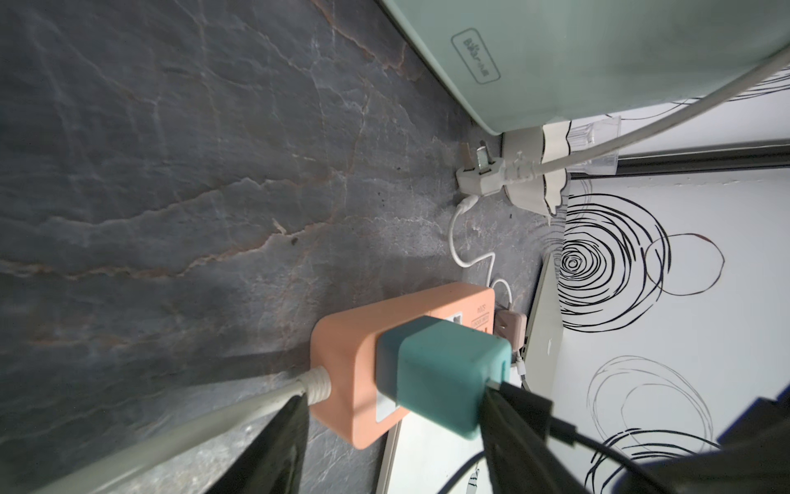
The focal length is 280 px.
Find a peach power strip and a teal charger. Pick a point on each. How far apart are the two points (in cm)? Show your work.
Peach power strip: pixel (358, 412), depth ≈ 11.2 cm
Teal charger: pixel (437, 359), depth ≈ 10.1 cm
Gap in the image plane ≈ 3.9 cm
Depth gap = 11.2 - 10.1 = 1.1 cm
Straight-line distance = √(gap in the image plane² + depth gap²) = √(3.9² + 1.1²) = 4.1 cm
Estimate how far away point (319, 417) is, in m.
0.12
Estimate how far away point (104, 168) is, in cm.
7.5
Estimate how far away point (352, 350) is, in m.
0.11
